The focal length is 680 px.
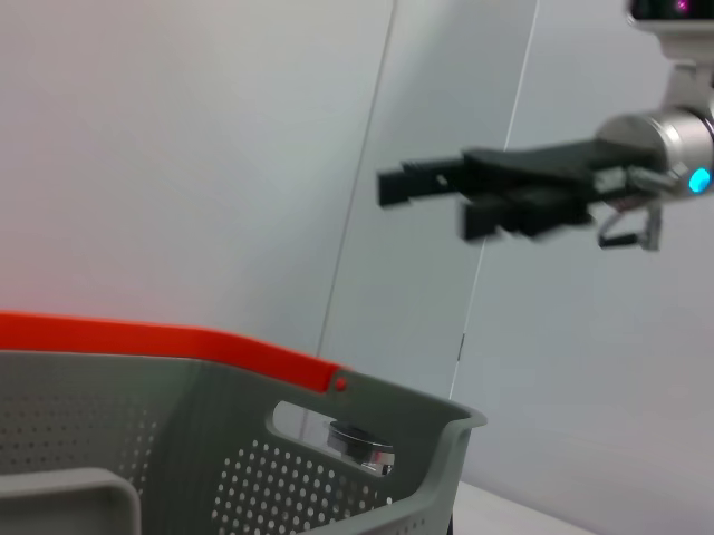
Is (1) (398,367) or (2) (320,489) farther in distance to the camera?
(1) (398,367)

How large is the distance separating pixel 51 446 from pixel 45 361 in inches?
2.26

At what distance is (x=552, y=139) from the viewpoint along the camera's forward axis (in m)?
0.94

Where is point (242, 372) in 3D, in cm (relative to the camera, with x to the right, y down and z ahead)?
(-8.3, 7.8, 52.5)

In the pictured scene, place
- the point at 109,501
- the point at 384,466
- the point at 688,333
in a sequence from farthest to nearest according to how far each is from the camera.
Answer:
the point at 688,333, the point at 384,466, the point at 109,501

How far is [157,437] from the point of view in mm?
507

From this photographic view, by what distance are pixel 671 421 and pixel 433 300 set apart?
0.33m

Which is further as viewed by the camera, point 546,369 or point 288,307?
point 546,369

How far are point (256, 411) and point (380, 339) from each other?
31.1cm

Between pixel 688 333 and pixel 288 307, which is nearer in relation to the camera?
pixel 288 307

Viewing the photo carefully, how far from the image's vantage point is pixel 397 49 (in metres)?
0.73

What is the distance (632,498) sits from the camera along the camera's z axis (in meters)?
0.86

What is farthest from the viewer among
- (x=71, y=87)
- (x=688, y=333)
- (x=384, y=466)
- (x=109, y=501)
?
(x=688, y=333)

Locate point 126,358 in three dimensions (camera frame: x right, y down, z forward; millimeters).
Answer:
(-157, 60, 480)

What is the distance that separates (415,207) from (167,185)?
1.231 feet

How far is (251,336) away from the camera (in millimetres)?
616

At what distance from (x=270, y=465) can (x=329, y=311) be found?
0.23 metres

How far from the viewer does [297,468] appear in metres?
0.49

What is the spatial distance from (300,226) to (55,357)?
0.891ft

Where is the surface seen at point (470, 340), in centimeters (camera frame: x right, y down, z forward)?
(17.7, 10.0, 100.2)

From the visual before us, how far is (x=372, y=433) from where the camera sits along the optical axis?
0.46 metres

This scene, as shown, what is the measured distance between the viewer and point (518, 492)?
94.2cm

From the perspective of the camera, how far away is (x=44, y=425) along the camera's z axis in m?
0.44
